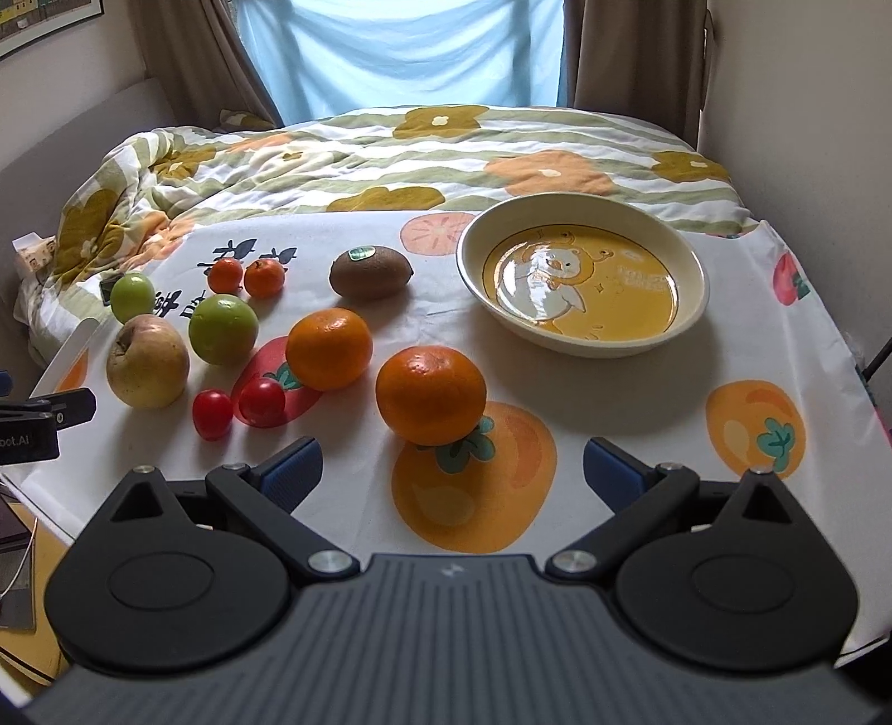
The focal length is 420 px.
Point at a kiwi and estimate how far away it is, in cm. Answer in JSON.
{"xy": [371, 271], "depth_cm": 31.3}
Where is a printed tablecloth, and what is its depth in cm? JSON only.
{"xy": [641, 402], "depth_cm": 25.0}
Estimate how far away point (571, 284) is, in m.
0.323
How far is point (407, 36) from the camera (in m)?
1.273
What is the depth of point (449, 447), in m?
0.240
